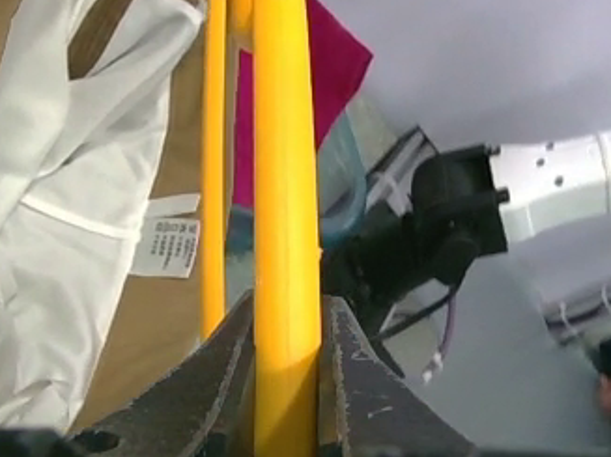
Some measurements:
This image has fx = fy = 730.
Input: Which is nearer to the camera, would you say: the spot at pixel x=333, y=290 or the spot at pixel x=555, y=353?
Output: The spot at pixel x=333, y=290.
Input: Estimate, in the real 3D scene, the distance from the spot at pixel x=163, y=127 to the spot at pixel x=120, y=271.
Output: Roughly 2.9 inches.
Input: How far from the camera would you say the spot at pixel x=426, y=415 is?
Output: Roughly 3.3 inches.
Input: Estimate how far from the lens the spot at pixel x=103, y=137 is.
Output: Roughly 14.0 inches.
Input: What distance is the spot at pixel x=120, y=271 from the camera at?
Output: Roughly 14.2 inches.
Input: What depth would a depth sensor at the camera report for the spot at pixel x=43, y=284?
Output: Roughly 13.2 inches.
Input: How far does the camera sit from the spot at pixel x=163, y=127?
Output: Roughly 14.1 inches.
